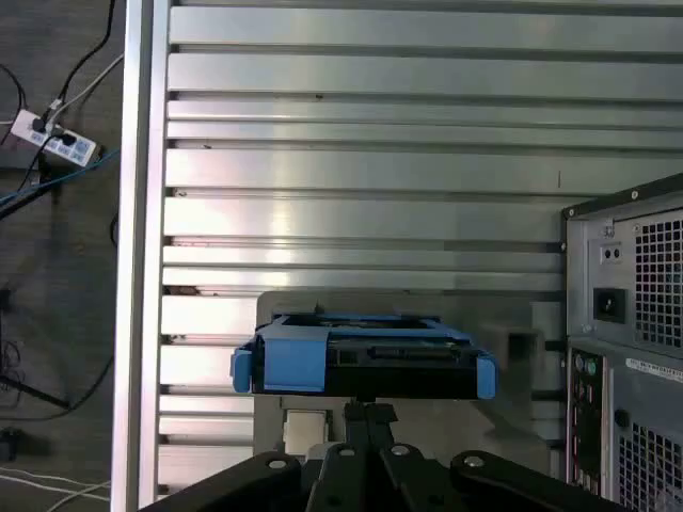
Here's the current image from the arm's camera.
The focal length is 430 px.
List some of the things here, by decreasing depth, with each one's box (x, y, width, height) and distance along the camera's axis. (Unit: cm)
1. white power strip: [11, 110, 86, 56], 116.4 cm
2. grey metal panel: [170, 6, 513, 46], 35.0 cm
3. grey metal panel: [169, 53, 514, 48], 34.9 cm
4. grey metal panel: [168, 93, 515, 36], 34.8 cm
5. grey metal panel: [166, 122, 515, 28], 34.7 cm
6. grey metal panel: [166, 149, 514, 46], 34.6 cm
7. grey metal panel: [164, 197, 404, 45], 34.4 cm
8. grey metal panel: [163, 245, 398, 28], 34.3 cm
9. grey metal panel: [163, 267, 399, 24], 34.3 cm
10. grey metal panel: [139, 0, 31, 508], 34.2 cm
11. grey metal panel: [161, 295, 96, 41], 34.2 cm
12. grey metal panel: [159, 346, 76, 42], 34.0 cm
13. grey metal panel: [159, 395, 95, 20], 33.9 cm
14. grey metal panel: [159, 414, 94, 29], 33.8 cm
15. grey metal panel: [158, 445, 94, 46], 33.7 cm
16. grey metal panel: [110, 0, 42, 512], 33.3 cm
17. grey computer case: [562, 175, 121, 336], 28.8 cm

